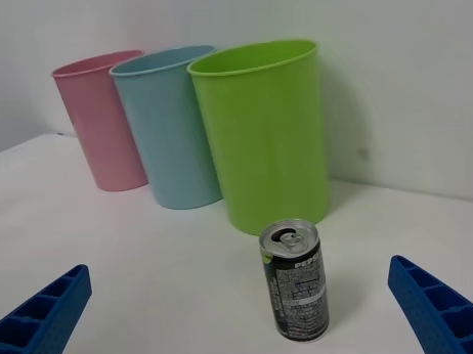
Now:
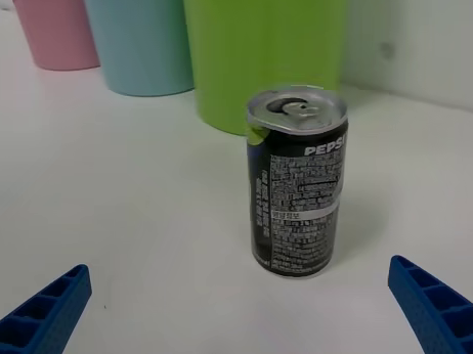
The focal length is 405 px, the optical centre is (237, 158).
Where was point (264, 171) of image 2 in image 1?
[274, 278]
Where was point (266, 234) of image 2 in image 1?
[282, 315]
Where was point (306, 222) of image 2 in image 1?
[304, 305]
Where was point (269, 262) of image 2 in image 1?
[287, 333]
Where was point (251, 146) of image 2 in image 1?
[265, 264]
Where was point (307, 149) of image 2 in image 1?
[296, 265]
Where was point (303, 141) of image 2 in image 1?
[293, 260]
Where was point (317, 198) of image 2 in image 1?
[309, 290]
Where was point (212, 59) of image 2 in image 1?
[234, 186]
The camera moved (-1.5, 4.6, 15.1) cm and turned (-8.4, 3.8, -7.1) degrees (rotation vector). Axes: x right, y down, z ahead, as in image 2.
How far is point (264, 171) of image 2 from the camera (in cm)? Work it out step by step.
Same point in image 1: (274, 278)
Lens distortion: small
Corrected for the turn = (274, 278) rotated by (8.4, -3.8, 7.1) degrees = (235, 217)
Shift in y = 217 − 171 = 46 px
Pixels from centre = 217 − 158 = 59 px
Depth = (focal length × move down − pixels from centre × move ahead) ÷ shift = (405 × 4.6 − 59 × 15.1) ÷ 46 = (1863 − 890.9) ÷ 46 = 972.1 ÷ 46 = 21.1 cm
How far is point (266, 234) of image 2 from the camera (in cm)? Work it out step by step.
Same point in image 1: (282, 315)
Lens distortion: small
Corrected for the turn = (282, 315) rotated by (8.4, -3.8, 7.1) degrees = (238, 252)
Shift in x = 238 − 266 = -28 px
Pixels from centre = 238 − 237 = 1 px
Depth = (focal length × move right − pixels from centre × move ahead) ÷ shift = (405 × (-1.5) − 1 × 15.1) ÷ (-28) = (-607.5 − 15.1) ÷ (-28) = -622.6 ÷ (-28) = 22.2 cm
